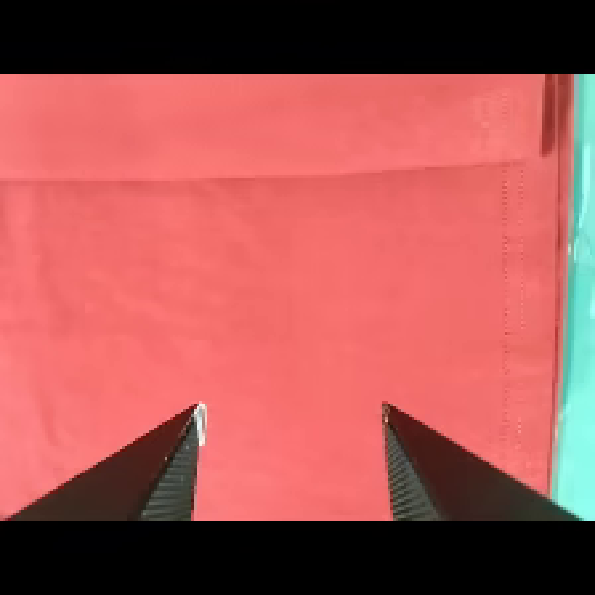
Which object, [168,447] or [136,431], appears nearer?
[168,447]

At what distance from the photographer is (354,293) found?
0.313 meters

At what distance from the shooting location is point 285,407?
0.343 meters

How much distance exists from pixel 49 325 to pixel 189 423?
269mm

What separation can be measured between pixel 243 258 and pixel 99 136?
110 mm

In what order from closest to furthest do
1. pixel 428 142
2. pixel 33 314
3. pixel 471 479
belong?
1. pixel 471 479
2. pixel 428 142
3. pixel 33 314

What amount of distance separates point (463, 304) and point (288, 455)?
13.0cm

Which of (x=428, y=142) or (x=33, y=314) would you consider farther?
(x=33, y=314)

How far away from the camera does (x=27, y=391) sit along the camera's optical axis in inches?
16.18

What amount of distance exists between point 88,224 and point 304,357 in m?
0.151

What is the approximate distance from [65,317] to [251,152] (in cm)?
16.1

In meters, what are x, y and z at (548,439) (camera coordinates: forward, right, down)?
(0.294, 0.140, 0.053)

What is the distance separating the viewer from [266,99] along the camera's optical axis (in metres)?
0.305

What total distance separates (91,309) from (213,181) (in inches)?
4.51

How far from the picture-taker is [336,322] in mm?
320

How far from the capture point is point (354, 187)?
30.0 cm

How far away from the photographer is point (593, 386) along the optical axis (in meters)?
0.281

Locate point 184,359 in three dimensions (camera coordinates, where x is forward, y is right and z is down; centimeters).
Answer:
(36.0, -4.4, 1.7)

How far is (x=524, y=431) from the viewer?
297 mm

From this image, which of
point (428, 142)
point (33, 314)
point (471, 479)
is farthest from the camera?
point (33, 314)

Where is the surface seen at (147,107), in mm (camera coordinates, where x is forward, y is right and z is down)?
(331, -60, -121)

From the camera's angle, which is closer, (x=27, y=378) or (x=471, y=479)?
(x=471, y=479)

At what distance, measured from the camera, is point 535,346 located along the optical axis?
0.939 feet
